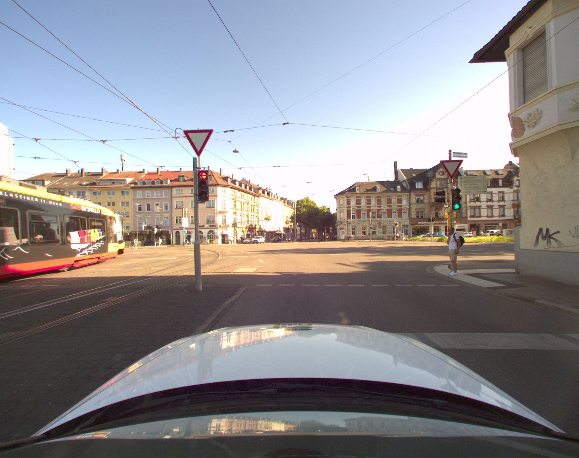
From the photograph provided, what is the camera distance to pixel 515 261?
7.65 m

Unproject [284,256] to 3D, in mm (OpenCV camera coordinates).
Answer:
(-294, 1794, 15459)

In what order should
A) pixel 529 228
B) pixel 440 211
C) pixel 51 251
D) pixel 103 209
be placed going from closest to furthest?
pixel 529 228, pixel 51 251, pixel 103 209, pixel 440 211

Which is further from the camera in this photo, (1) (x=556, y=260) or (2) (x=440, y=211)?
(2) (x=440, y=211)

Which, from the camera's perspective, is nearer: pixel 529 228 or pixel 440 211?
pixel 529 228

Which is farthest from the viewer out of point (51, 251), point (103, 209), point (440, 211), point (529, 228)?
point (440, 211)

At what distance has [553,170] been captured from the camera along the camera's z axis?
21.7 ft

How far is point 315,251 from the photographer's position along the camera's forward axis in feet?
63.1

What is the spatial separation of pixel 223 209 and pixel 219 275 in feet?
173

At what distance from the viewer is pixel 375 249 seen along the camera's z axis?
825 inches

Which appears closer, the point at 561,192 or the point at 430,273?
the point at 561,192

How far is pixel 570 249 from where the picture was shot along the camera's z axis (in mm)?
6213

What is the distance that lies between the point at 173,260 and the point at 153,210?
51.4m

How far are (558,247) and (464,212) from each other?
6145cm

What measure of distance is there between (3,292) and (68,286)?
4.50 ft

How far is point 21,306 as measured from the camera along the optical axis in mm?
5032

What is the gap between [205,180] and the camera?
6.30m

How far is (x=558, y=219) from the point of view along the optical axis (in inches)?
256

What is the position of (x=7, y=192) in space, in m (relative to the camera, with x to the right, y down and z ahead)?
(-9.09, -1.17, 7.67)

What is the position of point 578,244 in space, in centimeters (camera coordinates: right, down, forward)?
(740, 40, 605)

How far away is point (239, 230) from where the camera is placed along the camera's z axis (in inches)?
2534

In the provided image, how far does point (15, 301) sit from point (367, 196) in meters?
58.8

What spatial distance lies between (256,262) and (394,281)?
7.26 meters
